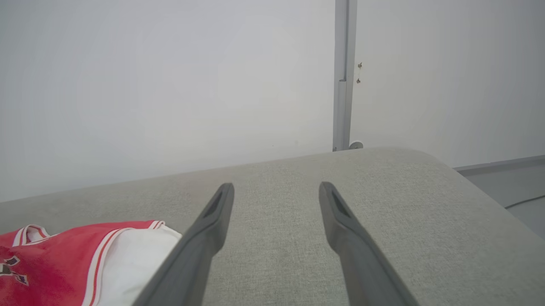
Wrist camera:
Pixel (465,72) is how far from the camera, in centimeters? Format: JSON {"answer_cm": 55.5}
What depth would a depth sensor at the camera report for pixel (488,159), in centimeters? Format: JSON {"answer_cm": 70.0}
From where this photo was taken, how far away is pixel (233,98), in centimeters? Format: JSON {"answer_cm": 52.1}
Let me know the depth of pixel (429,162). Give it in centimeters. Format: JSON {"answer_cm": 34.9}
Pixel (158,185) closer than 80cm to the lens? Format: JSON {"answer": true}
Tell me the distance from the viewpoint to pixel (331,211). Give it in centimeters. Format: JSON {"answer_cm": 8.6}
Does pixel (176,125) sit beyond the 98cm mark from the camera? Format: JSON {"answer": false}
